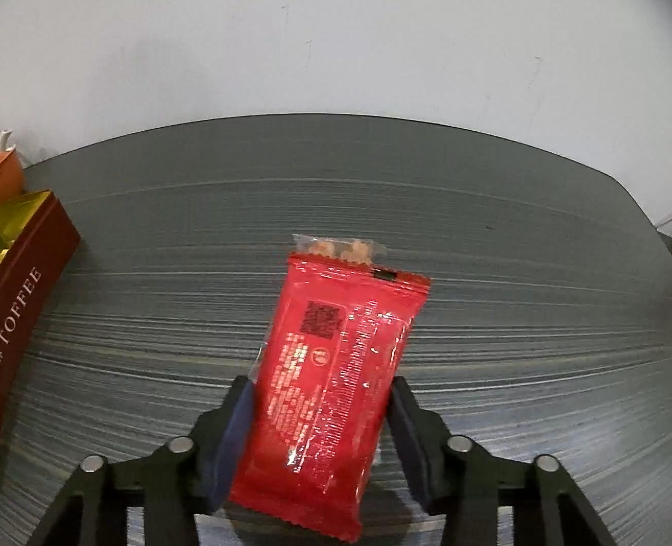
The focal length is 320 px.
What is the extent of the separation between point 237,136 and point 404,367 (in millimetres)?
280

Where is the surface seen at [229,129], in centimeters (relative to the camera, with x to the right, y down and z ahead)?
(-11.5, -16.2, 31.2)

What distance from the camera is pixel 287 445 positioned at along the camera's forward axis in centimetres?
9.7

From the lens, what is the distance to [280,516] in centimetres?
8.7

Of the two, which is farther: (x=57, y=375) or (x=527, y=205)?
(x=527, y=205)

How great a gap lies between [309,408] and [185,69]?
37.7 centimetres

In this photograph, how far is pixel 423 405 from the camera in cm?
12.9

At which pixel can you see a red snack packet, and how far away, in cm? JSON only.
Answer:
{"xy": [336, 380], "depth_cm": 10.6}

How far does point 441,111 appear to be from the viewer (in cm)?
33.1

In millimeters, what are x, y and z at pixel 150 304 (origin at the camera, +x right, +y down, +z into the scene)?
(-106, 16, 157)

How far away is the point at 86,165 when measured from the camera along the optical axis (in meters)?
0.283

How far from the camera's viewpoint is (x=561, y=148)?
1.131 feet

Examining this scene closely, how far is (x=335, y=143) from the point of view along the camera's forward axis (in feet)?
0.945

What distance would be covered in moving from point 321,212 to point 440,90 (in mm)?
241

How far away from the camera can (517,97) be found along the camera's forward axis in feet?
0.994

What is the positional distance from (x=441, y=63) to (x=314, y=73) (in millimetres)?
144

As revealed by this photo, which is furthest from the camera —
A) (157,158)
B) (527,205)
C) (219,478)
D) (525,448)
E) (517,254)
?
(157,158)
